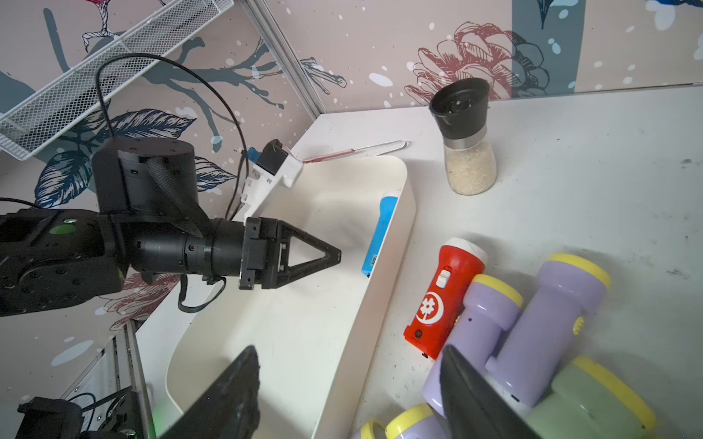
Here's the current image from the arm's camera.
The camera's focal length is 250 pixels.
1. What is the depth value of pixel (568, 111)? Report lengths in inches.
From the lens, pixel (568, 111) is about 13.9 inches away.
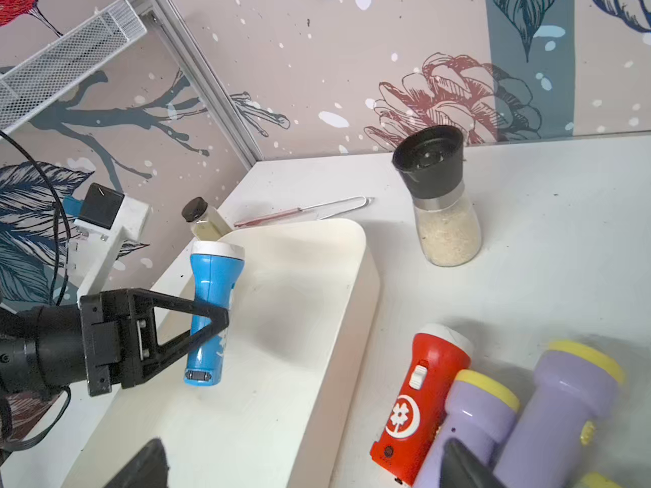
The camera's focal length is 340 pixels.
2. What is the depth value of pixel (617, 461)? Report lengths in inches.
From the lens, pixel (617, 461) is about 9.0 inches away.
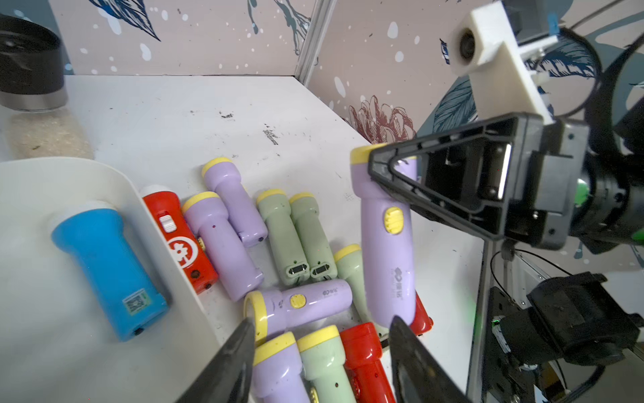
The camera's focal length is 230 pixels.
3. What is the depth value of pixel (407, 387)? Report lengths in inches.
From the lens, pixel (407, 387) is about 3.1 inches away.
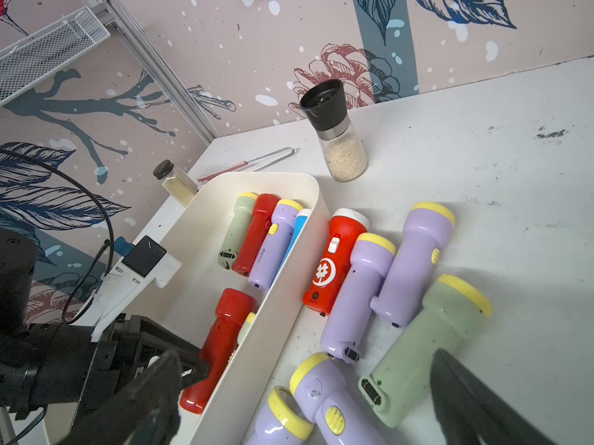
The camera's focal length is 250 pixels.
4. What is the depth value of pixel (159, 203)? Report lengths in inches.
From the lens, pixel (159, 203) is about 29.1 inches away.
